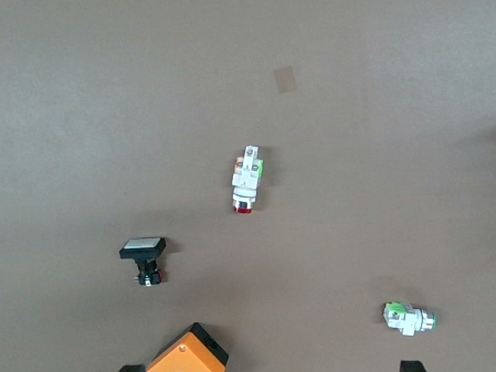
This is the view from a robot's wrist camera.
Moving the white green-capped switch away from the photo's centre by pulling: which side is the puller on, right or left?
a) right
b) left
a
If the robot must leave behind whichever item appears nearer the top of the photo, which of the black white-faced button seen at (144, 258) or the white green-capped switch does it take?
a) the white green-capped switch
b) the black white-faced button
a
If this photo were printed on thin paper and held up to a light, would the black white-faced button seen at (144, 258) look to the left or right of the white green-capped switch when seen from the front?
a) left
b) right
a
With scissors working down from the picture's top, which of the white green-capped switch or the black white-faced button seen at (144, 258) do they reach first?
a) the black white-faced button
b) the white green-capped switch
a
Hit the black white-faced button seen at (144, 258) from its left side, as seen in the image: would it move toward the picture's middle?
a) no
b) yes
b
